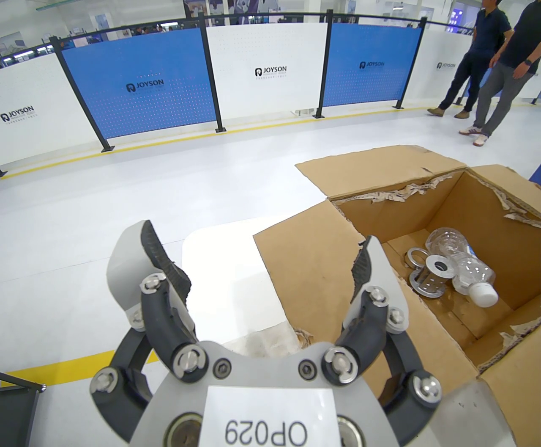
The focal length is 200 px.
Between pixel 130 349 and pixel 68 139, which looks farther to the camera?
pixel 68 139

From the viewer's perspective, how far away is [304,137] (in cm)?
245.4

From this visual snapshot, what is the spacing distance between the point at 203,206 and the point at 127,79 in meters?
1.865

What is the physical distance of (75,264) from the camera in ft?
4.138

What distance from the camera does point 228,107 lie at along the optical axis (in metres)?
2.581

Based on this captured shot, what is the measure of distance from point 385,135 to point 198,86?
7.714ft

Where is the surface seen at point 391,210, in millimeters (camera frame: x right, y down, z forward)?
(226, -31, 350)

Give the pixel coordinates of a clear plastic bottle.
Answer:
(462, 271)

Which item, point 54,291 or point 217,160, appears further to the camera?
point 217,160

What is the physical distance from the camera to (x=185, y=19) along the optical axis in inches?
75.12

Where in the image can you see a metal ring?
(416, 255)

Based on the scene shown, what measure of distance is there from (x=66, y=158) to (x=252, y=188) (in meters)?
2.464

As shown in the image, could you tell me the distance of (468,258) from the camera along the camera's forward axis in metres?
0.310

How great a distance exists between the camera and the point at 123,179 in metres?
1.933

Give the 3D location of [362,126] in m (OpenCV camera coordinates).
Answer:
(1.358, -1.369, 2.689)

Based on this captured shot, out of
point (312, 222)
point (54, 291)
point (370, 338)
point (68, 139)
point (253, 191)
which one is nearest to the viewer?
point (370, 338)

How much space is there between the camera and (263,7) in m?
2.242

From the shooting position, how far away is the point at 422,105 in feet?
11.098

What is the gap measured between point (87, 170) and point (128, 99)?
0.935 metres

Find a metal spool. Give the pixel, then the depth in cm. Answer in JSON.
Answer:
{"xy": [429, 277], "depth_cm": 31.8}
